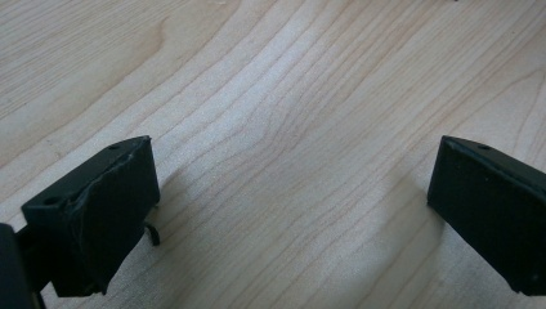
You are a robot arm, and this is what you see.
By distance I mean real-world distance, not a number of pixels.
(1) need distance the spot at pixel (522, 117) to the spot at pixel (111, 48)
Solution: My estimate is 6.7 inches.
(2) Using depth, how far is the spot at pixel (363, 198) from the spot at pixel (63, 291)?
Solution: 3.3 inches or so.
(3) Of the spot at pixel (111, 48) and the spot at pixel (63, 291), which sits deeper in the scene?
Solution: The spot at pixel (111, 48) is further.
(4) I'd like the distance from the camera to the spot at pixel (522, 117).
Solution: About 4.2 inches from the camera.
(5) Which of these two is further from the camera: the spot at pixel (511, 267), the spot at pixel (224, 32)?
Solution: The spot at pixel (224, 32), I'd say.
